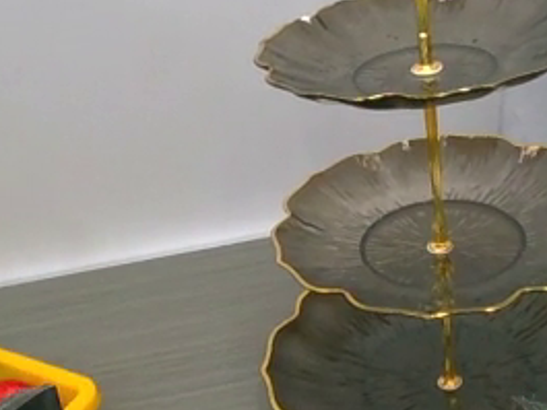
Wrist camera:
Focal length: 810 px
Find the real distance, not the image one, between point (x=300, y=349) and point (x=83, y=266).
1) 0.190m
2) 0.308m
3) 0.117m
2)
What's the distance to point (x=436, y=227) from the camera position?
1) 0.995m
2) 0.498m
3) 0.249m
2)
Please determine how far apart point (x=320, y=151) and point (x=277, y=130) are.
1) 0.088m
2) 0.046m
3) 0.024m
2)
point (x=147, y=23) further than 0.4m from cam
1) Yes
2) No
1)
